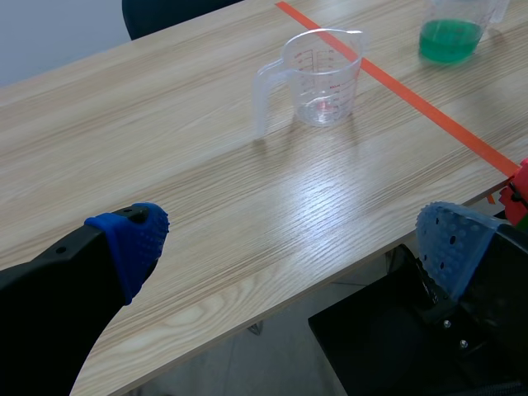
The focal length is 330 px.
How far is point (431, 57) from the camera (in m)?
0.452
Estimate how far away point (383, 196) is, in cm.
33.5
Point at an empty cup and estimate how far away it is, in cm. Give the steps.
Location: (319, 77)
Endpoints: (253, 81), (357, 81)
Apparent span = 357 - 253 = 104 px
Physical span ≈ 11.6 cm
Depth = focal length * physical span / apparent span = 330 * 11.6 / 104 = 36.8 cm
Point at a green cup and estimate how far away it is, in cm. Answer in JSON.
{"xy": [450, 32], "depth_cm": 41.7}
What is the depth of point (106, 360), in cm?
27.4
